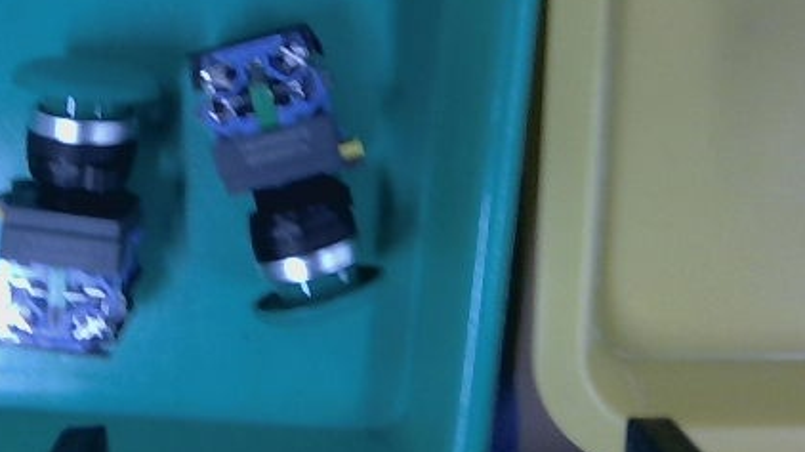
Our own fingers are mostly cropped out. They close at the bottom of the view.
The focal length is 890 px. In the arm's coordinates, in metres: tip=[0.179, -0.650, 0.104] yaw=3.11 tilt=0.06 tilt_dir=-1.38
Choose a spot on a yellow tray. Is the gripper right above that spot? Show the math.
Yellow tray: pixel (722, 197)
Going straight down, the gripper lands at: (341, 301)
Error right in the image ≈ 0.111 m
Error up in the image ≈ 0.030 m
Image right, in the arm's axes = (cos(yaw), sin(yaw)) = (cos(3.11), sin(3.11)) = (-1.000, 0.032)
Image up, in the arm's axes = (-sin(yaw), cos(yaw)) = (-0.032, -1.000)
Move = error right × image right + error up × image up = 0.111 × (-1.000, 0.032) + 0.030 × (-0.032, -1.000) = (-0.112, -0.026) m
New position = tip + move = (0.179, -0.650) + (-0.112, -0.026) = (0.067, -0.676) m
Distance to move = √((-0.112)² + (-0.026)²) = 0.115 m
Lined up (within 0.02 m)? 0.115 ≥ 0.02, so no
